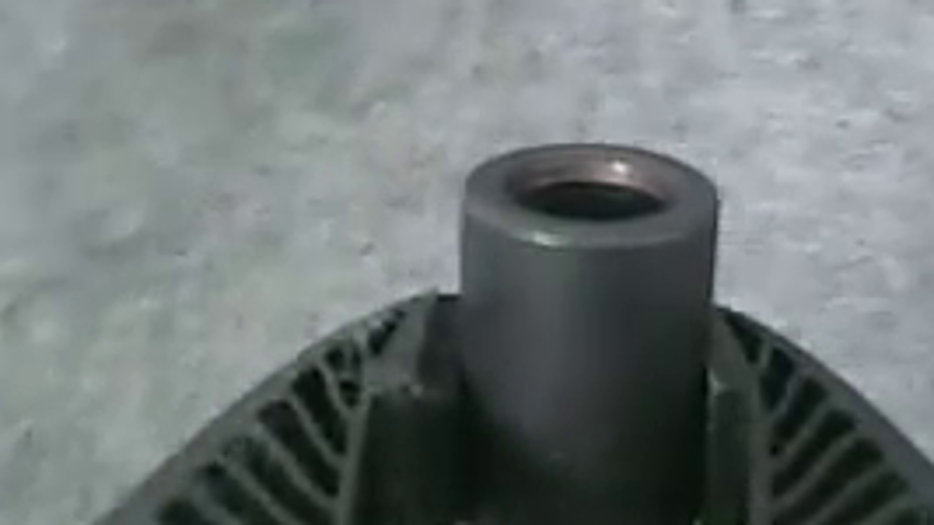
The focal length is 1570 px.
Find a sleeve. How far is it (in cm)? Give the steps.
Position in the image: (585, 421)
Opposite edges: (473, 403), (704, 412)
Size in pixels = sqrt((704 - 473)^2 + (412 - 403)^2) = 231 px
Physical size ≈ 1.8 cm
Depth = focal length * physical size / size in pixels = 1570 * 1.8 / 231 = 12.2 cm
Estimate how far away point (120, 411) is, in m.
0.243
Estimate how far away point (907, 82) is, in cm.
23.8
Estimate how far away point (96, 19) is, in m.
0.270
